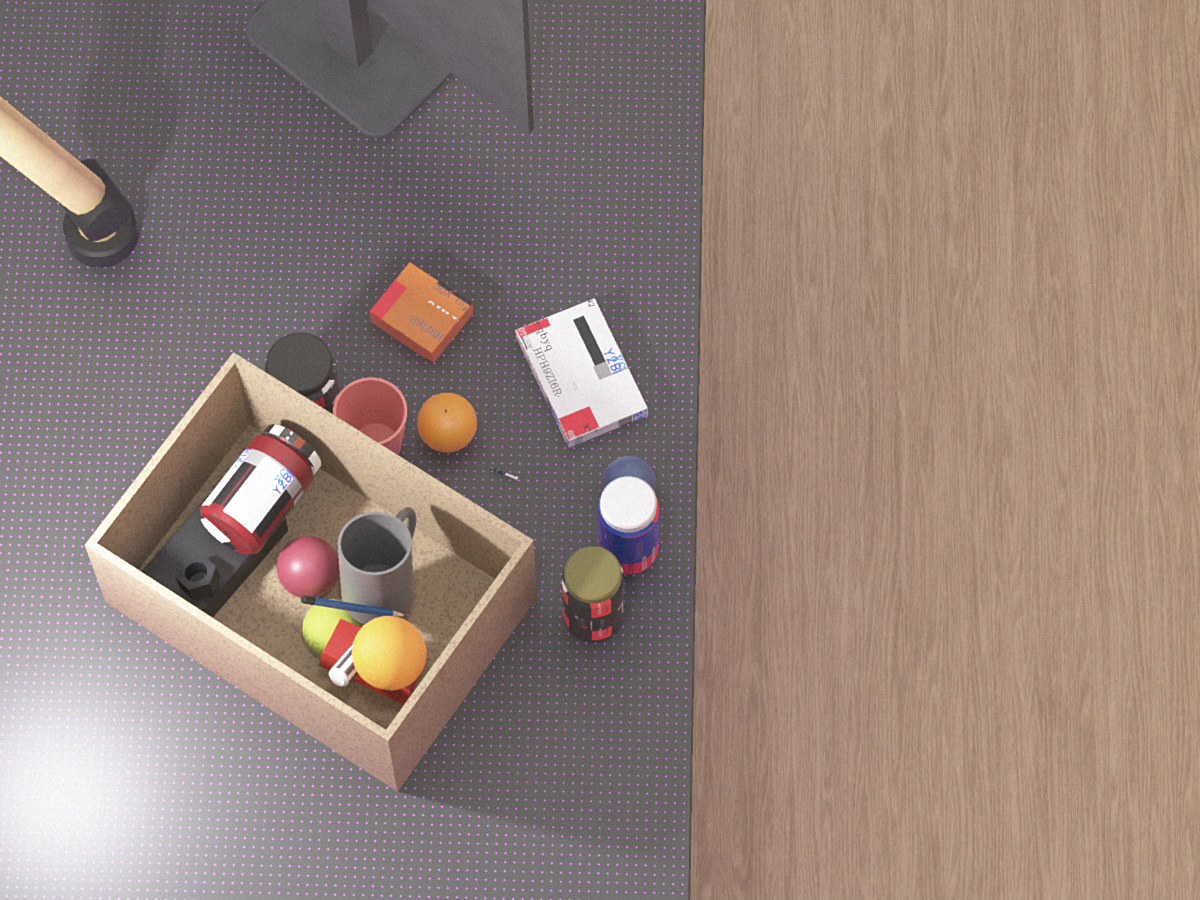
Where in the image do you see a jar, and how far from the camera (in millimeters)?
(260, 489), 4037 millimeters

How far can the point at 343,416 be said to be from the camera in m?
4.134

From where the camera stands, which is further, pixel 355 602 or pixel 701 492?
pixel 701 492

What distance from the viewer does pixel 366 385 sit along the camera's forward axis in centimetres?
412.2

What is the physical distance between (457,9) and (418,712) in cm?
74.7

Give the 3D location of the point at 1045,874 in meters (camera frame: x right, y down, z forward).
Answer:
(0.543, 0.517, 4.703)

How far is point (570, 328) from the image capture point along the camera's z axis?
13.831 feet

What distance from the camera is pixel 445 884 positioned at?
157.44 inches

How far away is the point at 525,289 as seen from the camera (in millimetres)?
4257

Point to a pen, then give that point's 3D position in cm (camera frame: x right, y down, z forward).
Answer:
(349,606), at (-25.8, 16.1, 397.6)

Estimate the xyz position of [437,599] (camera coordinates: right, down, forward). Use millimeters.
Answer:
(-173, 159, 4116)

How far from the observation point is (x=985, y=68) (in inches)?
201.77

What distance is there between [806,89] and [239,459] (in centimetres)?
132.7

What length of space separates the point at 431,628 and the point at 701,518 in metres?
0.845

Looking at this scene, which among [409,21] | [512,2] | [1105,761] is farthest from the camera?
[1105,761]

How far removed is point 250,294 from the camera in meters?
4.257

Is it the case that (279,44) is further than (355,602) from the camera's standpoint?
Yes

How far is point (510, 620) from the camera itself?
13.347ft

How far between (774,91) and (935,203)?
26.6cm
